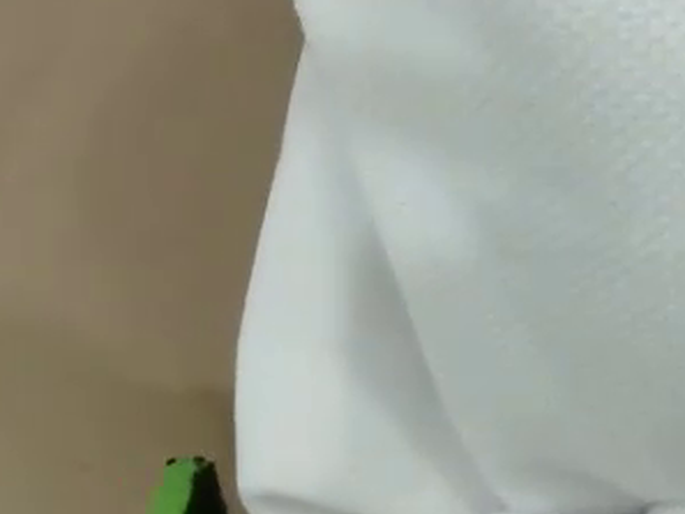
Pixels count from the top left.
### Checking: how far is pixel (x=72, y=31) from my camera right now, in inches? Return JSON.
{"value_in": 5.7}

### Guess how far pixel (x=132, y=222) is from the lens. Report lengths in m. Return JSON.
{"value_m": 0.152}

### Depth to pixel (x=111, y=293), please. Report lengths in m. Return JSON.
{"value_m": 0.157}

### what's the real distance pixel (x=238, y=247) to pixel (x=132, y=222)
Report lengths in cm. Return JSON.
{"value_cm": 2.1}

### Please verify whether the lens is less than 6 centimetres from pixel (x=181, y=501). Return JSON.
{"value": false}

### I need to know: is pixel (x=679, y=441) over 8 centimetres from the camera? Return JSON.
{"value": true}

